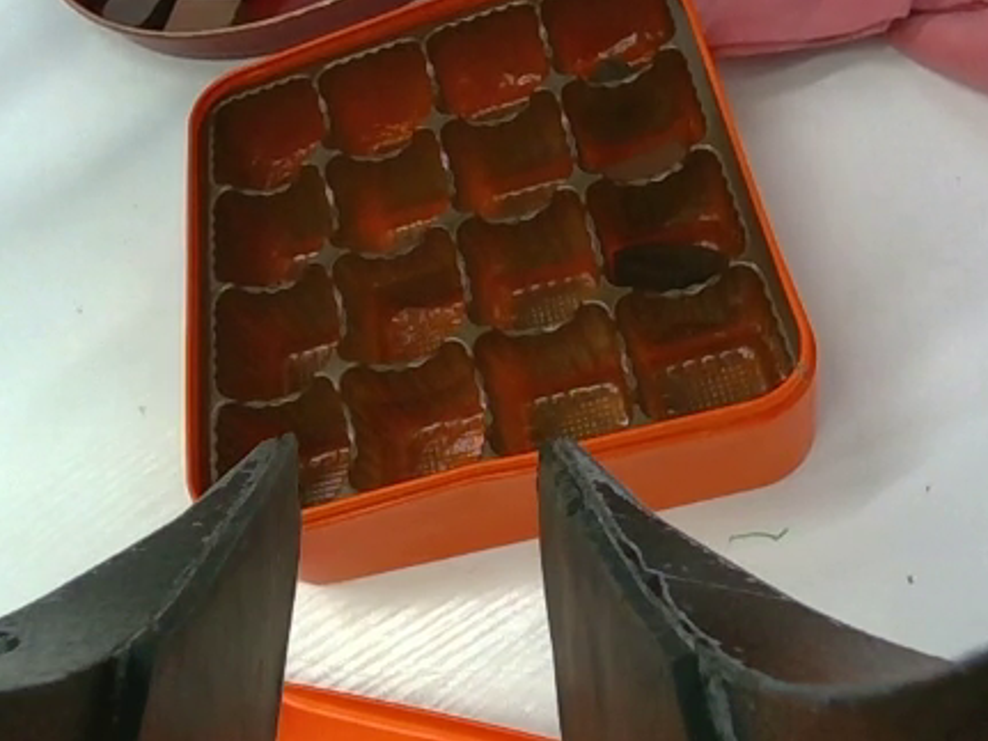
1. Is 0.11 m forward too short, in the sense that the gripper's fingertips would stop short of the orange gridded tin at (489, 278)?
Options: No | Yes
Yes
2. gripper right or left of the orange gridded tin at (489, 278)?
Options: right | left
left
